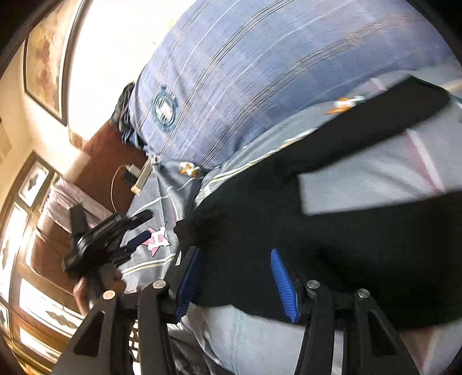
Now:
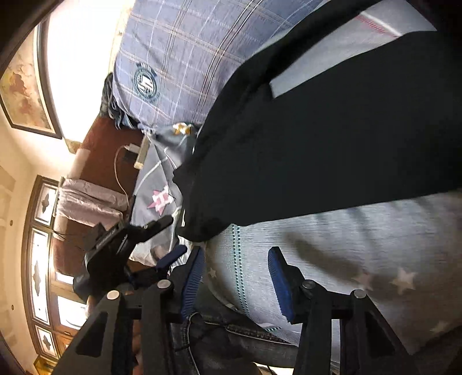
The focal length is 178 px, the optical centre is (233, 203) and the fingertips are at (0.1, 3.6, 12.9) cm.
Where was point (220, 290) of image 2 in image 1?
[210, 348]
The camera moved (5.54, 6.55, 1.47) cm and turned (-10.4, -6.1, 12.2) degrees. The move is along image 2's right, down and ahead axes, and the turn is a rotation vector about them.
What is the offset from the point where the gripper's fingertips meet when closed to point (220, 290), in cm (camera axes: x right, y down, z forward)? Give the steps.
Match in image 1: (210, 348)
Lens distortion: too large to triangulate
Depth: about 22.6 cm
Right of the camera: about -1.9 cm
Down from the camera: about 12.2 cm
From the fingertips = (right, down, depth) - fingertips = (-1.9, 12.2, 22.6) - (0.1, 3.6, 12.9) = (-2.0, 8.6, 9.7) cm
Would the fingertips close on that exact spot? no
